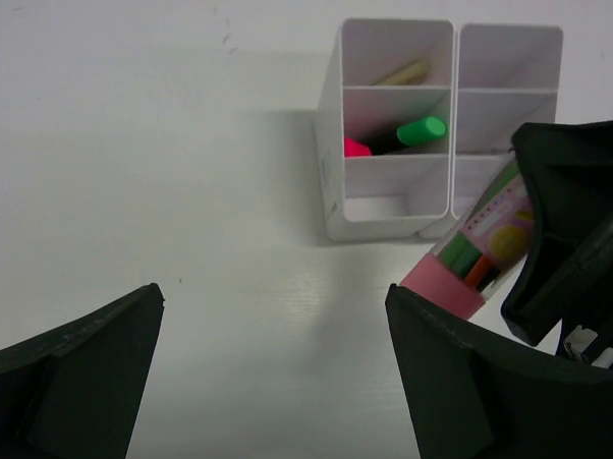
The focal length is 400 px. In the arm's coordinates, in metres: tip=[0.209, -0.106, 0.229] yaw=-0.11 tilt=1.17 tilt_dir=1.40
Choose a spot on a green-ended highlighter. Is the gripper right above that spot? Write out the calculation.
Green-ended highlighter: pixel (428, 129)
Going straight down, the gripper lands at: (246, 335)
Error right in the image ≈ 0.138 m
Error up in the image ≈ 0.155 m
Image right, in the arm's axes = (cos(yaw), sin(yaw)) = (cos(-0.11), sin(-0.11)) = (0.994, -0.110)
Image up, in the arm's axes = (-sin(yaw), cos(yaw)) = (0.110, 0.994)
Move = error right * image right + error up * image up = 0.138 * (0.994, -0.110) + 0.155 * (0.110, 0.994) = (0.154, 0.139) m
Goal = tip + move = (0.209, -0.106) + (0.154, 0.139) = (0.363, 0.033) m
Distance to move = sqrt(0.154^2 + 0.139^2) = 0.207 m
Lined up (within 0.02 m)? 0.207 >= 0.02, so no
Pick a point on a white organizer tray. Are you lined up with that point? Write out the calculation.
White organizer tray: pixel (492, 81)
Going straight down, the gripper lands at: (246, 335)
Error right in the image ≈ 0.229 m
Error up in the image ≈ 0.238 m
Image right, in the arm's axes = (cos(yaw), sin(yaw)) = (cos(-0.11), sin(-0.11)) = (0.994, -0.110)
Image up, in the arm's axes = (-sin(yaw), cos(yaw)) = (0.110, 0.994)
Move = error right * image right + error up * image up = 0.229 * (0.994, -0.110) + 0.238 * (0.110, 0.994) = (0.254, 0.211) m
Goal = tip + move = (0.209, -0.106) + (0.254, 0.211) = (0.463, 0.105) m
Distance to move = sqrt(0.254^2 + 0.211^2) = 0.330 m
Lined up (within 0.02 m)? 0.330 >= 0.02, so no
